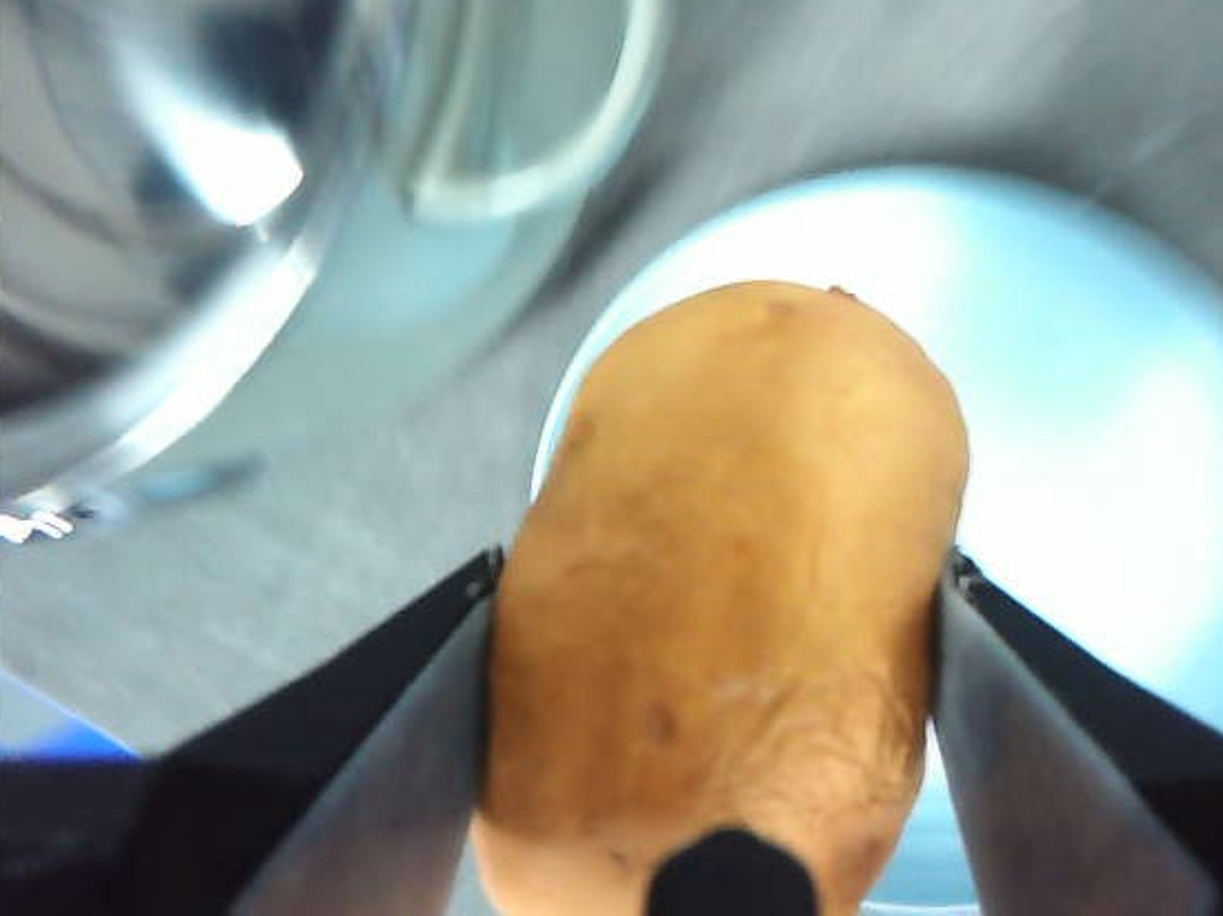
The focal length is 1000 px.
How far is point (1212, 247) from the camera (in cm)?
26.2
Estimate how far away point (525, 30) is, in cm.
17.6
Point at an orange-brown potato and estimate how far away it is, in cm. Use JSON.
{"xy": [710, 665], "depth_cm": 10.1}
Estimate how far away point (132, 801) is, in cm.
5.5
